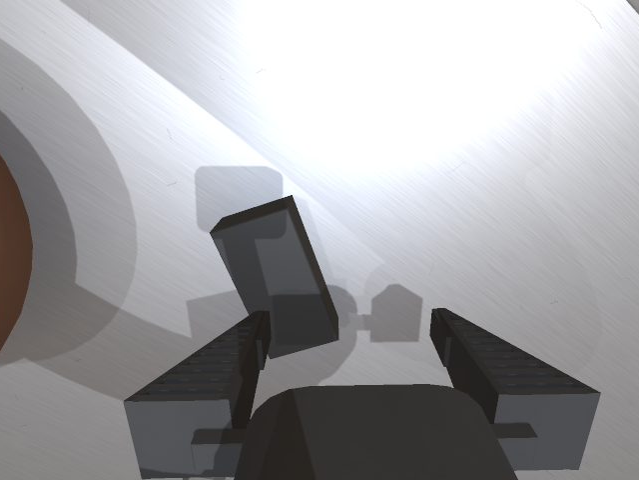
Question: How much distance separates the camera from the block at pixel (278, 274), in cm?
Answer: Around 19.6 centimetres.

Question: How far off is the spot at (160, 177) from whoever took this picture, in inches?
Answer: Around 8.1 inches.

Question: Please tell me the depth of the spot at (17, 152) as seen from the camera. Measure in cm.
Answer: Around 20.2 centimetres.

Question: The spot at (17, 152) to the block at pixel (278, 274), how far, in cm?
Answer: Around 14.9 centimetres.

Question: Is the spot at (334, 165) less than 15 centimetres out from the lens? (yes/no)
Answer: No.

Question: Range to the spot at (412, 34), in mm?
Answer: Around 176 millimetres.

